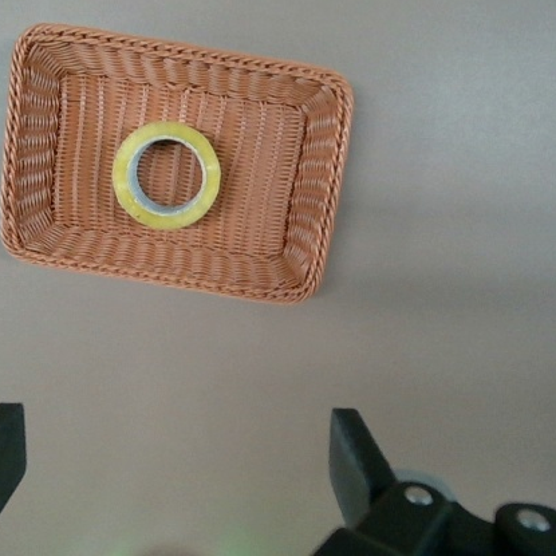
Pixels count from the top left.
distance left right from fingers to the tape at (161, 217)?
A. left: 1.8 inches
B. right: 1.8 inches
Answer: A.
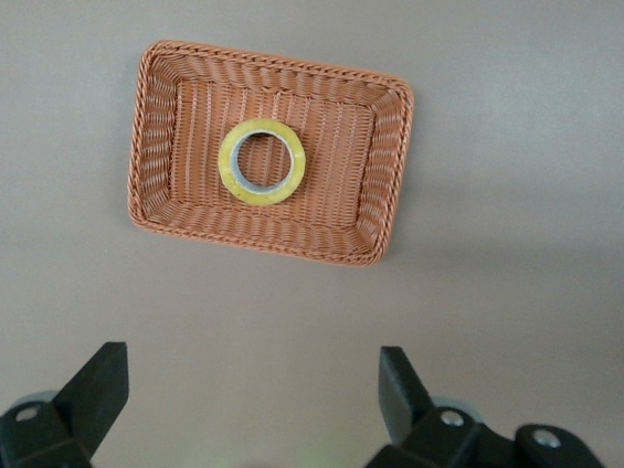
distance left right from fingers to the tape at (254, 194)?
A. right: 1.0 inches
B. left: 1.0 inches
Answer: B.
